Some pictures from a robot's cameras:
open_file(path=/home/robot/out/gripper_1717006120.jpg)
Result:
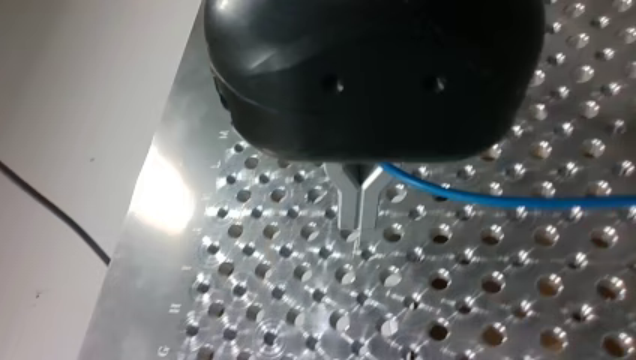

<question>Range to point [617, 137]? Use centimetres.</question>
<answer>18.8 centimetres</answer>
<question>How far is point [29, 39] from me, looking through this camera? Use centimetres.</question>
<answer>170.1 centimetres</answer>
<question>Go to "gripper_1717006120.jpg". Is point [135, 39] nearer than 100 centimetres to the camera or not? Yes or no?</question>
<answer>no</answer>
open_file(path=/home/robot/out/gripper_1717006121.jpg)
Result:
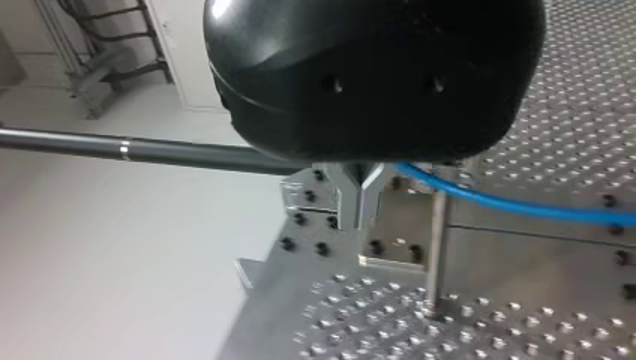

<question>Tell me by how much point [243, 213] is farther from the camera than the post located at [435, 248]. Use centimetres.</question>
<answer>119.8 centimetres</answer>
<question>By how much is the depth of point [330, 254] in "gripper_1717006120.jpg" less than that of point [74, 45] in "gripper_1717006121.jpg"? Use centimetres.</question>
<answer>176.4 centimetres</answer>
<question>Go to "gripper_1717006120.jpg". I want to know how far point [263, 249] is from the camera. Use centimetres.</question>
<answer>22.0 centimetres</answer>
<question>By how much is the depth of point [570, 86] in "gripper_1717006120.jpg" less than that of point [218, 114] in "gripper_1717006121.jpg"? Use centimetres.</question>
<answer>172.1 centimetres</answer>
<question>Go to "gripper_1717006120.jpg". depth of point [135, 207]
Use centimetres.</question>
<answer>25.8 centimetres</answer>
